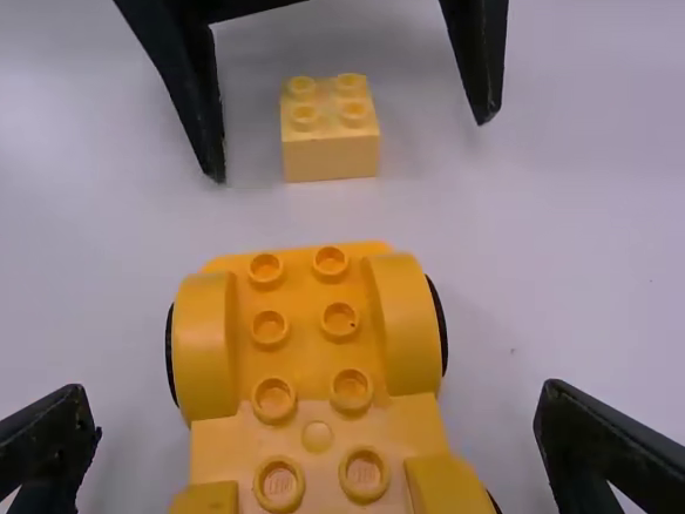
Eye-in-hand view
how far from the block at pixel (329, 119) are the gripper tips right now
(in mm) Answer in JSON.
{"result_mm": 94}

